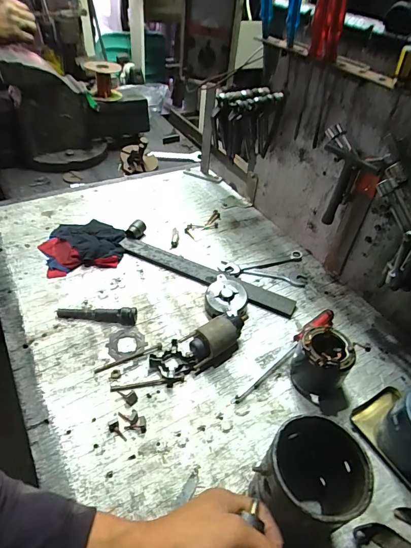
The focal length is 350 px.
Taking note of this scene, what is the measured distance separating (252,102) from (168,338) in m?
0.443

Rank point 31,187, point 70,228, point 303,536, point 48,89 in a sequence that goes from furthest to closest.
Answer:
point 31,187 > point 48,89 > point 70,228 > point 303,536

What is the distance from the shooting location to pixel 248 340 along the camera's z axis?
574mm

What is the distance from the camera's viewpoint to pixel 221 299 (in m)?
0.599

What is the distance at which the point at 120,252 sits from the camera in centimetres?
70.3

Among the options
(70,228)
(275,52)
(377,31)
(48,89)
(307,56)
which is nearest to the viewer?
(377,31)

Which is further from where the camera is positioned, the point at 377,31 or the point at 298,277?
the point at 298,277

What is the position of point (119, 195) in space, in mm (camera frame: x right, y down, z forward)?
(-214, -197, 879)

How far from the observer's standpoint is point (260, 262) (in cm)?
71.2

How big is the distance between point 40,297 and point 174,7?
5.100 ft

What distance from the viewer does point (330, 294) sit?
669mm

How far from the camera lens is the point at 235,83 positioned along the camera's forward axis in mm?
746

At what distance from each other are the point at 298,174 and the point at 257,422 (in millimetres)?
479

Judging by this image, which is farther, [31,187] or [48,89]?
[31,187]

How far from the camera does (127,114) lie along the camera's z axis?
3.301ft

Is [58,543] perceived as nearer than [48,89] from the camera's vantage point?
Yes

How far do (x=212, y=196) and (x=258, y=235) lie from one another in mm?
188

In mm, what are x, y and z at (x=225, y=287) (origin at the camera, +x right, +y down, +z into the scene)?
(35, 24, 610)

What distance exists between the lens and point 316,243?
28.77 inches

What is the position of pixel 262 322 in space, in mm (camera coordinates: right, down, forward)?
(98, 83, 605)

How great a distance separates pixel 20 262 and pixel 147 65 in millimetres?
1655

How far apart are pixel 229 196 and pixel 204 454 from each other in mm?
629

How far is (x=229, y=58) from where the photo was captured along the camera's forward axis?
2.442ft
